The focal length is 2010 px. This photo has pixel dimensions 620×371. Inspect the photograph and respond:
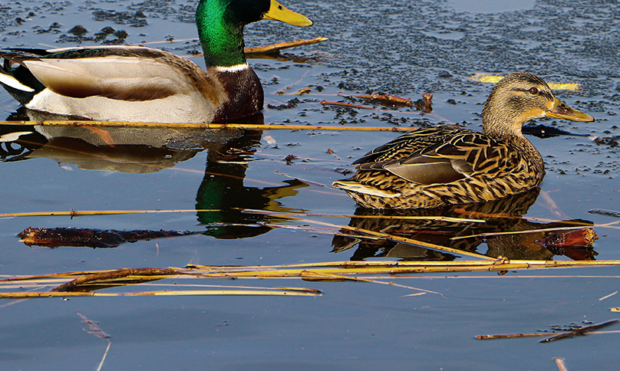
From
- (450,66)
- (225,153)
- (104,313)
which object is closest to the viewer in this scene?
(104,313)

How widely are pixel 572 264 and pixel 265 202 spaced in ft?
5.65

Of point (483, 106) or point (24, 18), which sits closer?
point (483, 106)

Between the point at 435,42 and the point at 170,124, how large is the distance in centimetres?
232

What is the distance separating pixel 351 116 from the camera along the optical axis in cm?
1074

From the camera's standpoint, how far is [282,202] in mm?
8767

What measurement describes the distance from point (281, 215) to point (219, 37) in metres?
3.33

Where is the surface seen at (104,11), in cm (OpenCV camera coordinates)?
(-136, -115, 1328)

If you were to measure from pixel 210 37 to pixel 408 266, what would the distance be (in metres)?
4.51

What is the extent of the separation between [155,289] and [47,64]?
13.3 ft

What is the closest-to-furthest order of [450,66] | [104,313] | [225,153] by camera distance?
[104,313], [225,153], [450,66]

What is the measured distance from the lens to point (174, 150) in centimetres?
1029

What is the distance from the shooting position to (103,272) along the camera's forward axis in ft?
23.3

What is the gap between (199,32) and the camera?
11.7 m

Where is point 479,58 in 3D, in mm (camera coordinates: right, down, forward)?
(1024, -765, 12137)

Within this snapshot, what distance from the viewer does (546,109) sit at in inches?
381

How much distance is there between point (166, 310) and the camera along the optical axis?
6.78 metres

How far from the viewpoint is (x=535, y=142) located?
10405mm

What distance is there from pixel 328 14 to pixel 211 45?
2.01 meters

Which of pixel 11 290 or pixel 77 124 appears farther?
pixel 77 124

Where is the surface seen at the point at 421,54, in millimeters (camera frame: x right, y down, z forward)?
(682, -804, 12304)

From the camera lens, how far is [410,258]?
7.70 m

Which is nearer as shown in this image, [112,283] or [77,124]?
[112,283]
